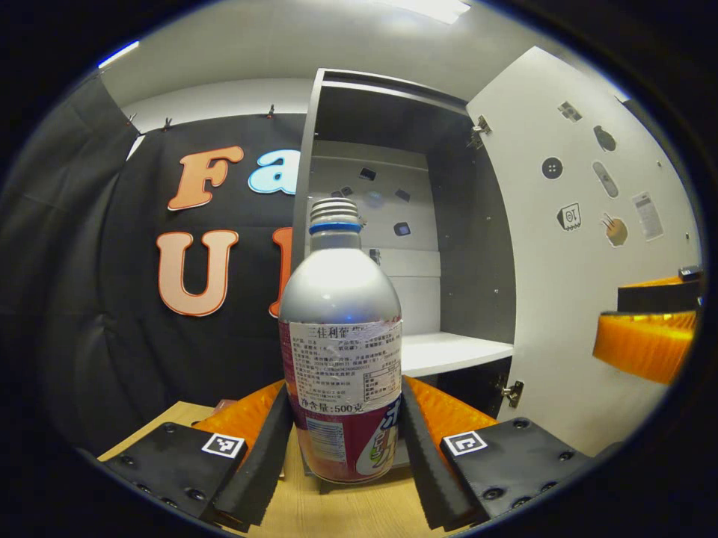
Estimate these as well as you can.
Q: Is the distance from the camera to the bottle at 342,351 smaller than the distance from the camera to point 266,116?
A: yes
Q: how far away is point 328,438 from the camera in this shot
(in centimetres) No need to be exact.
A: approximately 9 centimetres
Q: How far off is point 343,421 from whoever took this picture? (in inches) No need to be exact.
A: approximately 4 inches
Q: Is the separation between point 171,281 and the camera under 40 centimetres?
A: no
